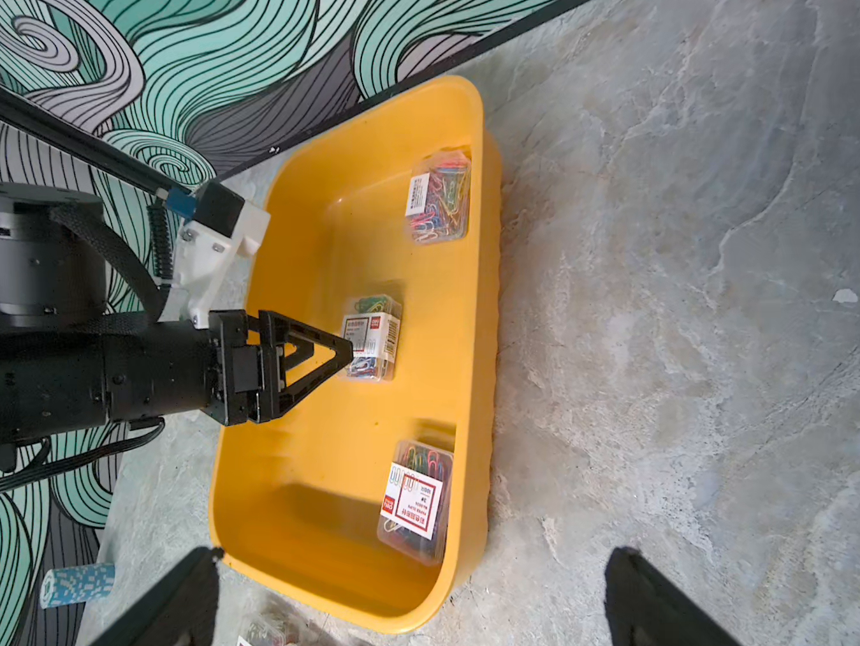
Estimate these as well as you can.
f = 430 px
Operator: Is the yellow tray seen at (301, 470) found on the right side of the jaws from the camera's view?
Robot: No.
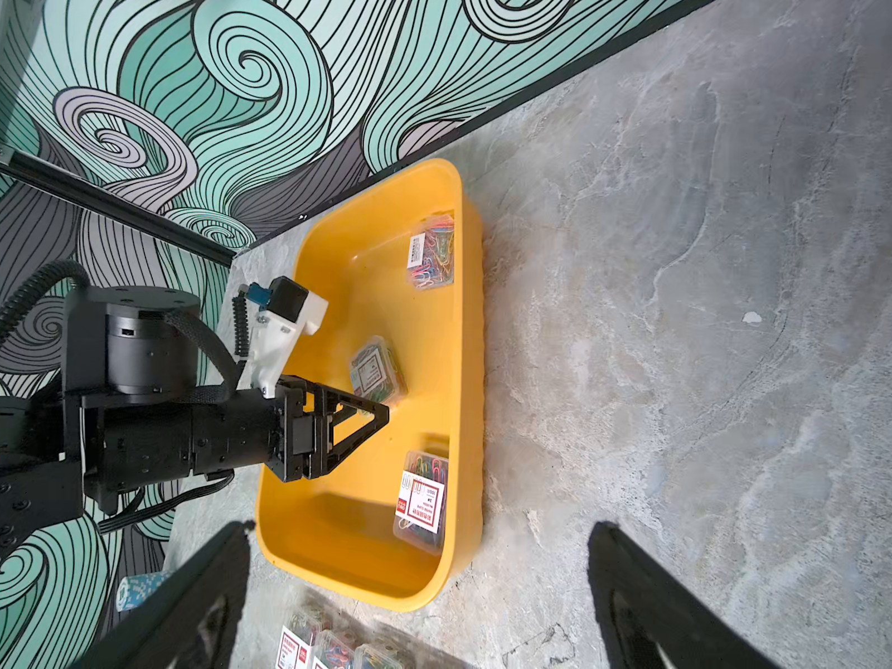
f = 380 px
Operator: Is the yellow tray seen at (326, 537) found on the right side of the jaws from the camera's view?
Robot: No.
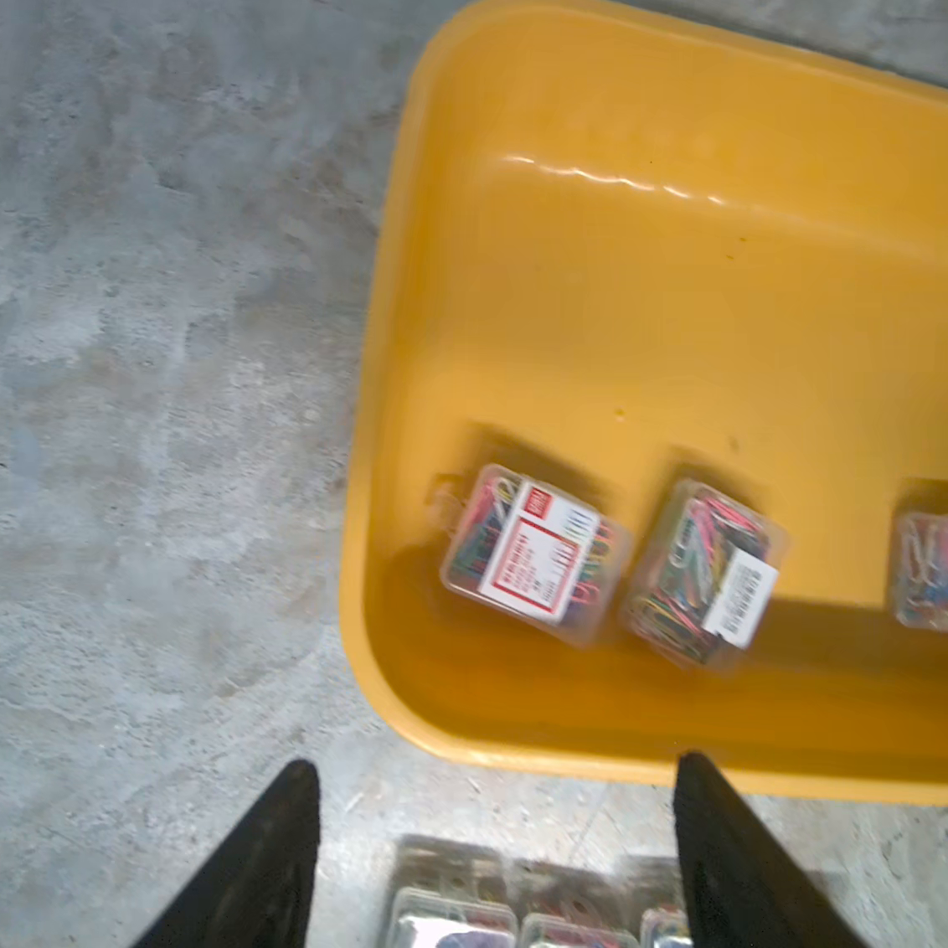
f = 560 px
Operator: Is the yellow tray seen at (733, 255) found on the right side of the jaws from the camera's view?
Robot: Yes.
